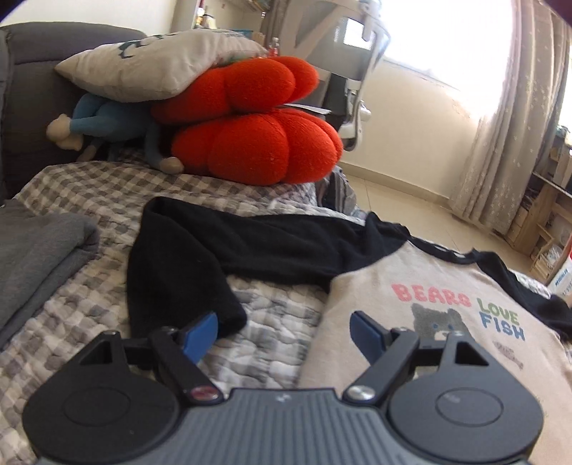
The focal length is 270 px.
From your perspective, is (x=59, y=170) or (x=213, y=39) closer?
(x=59, y=170)

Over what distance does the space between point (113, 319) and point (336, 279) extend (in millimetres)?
193

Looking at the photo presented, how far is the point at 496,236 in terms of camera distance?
1.839m

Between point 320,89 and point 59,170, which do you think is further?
point 320,89

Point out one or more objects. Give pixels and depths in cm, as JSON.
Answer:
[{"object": "beige raglan shirt", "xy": [422, 315], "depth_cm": 23.1}, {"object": "grey pillow", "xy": [154, 64], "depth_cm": 32.8}, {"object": "checked bed quilt", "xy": [107, 193], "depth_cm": 34.7}, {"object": "red cushion", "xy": [250, 143], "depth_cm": 39.5}]

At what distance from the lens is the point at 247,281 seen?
236 millimetres

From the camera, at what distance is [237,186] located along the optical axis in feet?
1.407

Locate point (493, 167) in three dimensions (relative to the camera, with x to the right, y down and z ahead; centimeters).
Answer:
(167.9, -67.3, 155.2)

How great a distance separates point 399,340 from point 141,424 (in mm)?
86

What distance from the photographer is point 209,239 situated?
25.7cm

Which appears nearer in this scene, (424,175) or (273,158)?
(273,158)

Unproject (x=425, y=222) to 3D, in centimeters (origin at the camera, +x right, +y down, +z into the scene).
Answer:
(98.5, -20.5, 164.5)

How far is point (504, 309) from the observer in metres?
0.253

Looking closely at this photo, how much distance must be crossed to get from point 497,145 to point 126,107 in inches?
91.64

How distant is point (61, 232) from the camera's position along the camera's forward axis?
19.8 cm

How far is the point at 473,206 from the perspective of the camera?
5.830 feet

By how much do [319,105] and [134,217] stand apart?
31.94 inches

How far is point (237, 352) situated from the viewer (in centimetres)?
17.3
